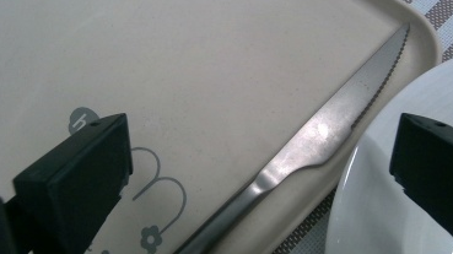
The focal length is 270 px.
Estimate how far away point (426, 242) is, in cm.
11.4
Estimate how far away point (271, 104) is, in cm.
15.0
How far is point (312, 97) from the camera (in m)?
0.15
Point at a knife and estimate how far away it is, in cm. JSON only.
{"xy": [319, 138], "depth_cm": 13.9}
